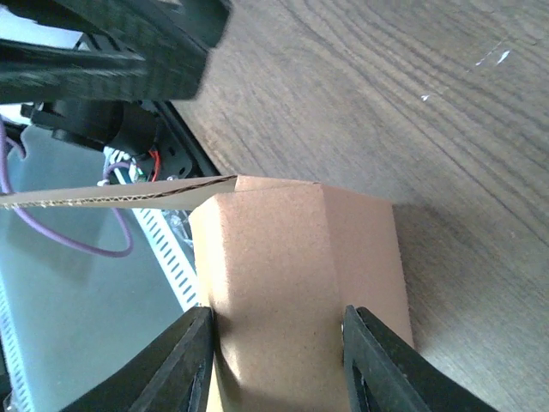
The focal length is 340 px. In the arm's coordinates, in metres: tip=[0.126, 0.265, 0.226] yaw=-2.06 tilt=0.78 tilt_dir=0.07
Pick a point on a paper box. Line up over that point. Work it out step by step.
Paper box: at (290, 252)
Spot straight below the gripper: (278, 326)
Error right in the picture ~ 0.006 m
Error up in the picture ~ 0.020 m
Picture right, in the arm's axes = (cos(yaw), sin(yaw)) = (cos(-2.06), sin(-2.06)) = (-0.470, -0.883)
Picture up, in the arm's axes = (-sin(yaw), cos(yaw)) = (0.883, -0.470)
Move = error right * picture right + error up * picture up = 0.006 * (-0.470, -0.883) + 0.020 * (0.883, -0.470) = (0.015, -0.015) m
New position = tip + move = (0.126, 0.265) + (0.015, -0.015) = (0.141, 0.250) m
Distance to move = sqrt(0.015**2 + (-0.015)**2) = 0.021 m
Lined up already (within 0.02 m)? 0.021 >= 0.02, so no
